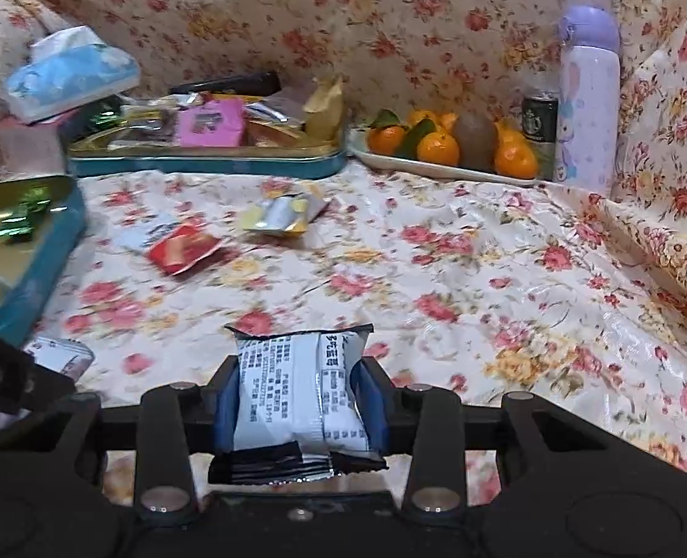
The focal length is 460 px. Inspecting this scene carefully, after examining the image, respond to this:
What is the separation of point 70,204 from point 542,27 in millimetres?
481

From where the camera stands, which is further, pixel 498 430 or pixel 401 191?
pixel 401 191

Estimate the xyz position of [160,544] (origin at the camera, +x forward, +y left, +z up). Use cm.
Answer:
(4.7, 2.2, -3.3)

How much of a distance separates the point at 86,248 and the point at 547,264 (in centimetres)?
34.3

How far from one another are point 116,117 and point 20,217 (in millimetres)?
187

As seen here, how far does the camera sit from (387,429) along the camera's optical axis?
0.09 metres

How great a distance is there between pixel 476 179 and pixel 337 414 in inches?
13.51

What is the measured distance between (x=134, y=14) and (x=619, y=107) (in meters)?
0.57

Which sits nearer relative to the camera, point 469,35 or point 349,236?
point 349,236

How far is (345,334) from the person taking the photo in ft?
0.45

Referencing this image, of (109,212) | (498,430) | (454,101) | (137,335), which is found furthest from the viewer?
(454,101)

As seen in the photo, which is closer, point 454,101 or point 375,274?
point 375,274

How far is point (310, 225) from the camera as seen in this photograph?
0.35 meters

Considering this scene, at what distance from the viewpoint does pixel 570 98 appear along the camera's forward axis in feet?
1.24

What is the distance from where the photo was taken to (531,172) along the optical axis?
40.5cm

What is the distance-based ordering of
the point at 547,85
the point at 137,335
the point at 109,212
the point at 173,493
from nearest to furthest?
the point at 173,493 → the point at 137,335 → the point at 109,212 → the point at 547,85

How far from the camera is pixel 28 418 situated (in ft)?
0.23

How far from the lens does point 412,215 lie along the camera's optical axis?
0.35 meters

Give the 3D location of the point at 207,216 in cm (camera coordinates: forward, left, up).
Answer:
(35.8, 10.9, 5.0)

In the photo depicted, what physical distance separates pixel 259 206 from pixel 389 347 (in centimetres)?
15.8

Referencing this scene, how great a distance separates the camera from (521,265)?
30.4 cm

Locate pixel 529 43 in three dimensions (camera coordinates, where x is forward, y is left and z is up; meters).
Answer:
(0.424, -0.207, 0.249)

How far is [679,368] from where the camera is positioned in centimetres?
20.8
